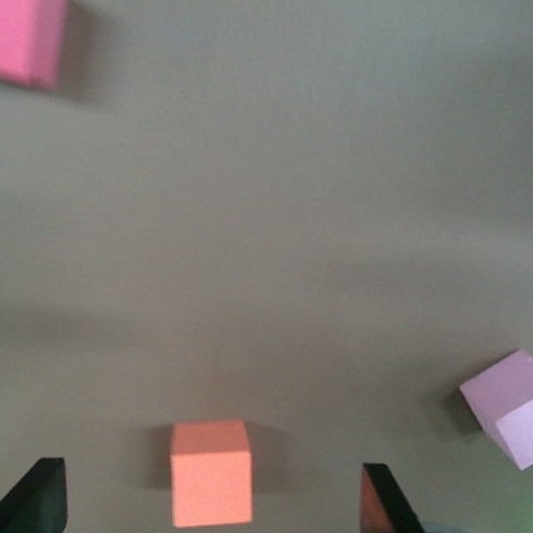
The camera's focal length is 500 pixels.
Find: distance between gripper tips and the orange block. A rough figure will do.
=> 23 centimetres
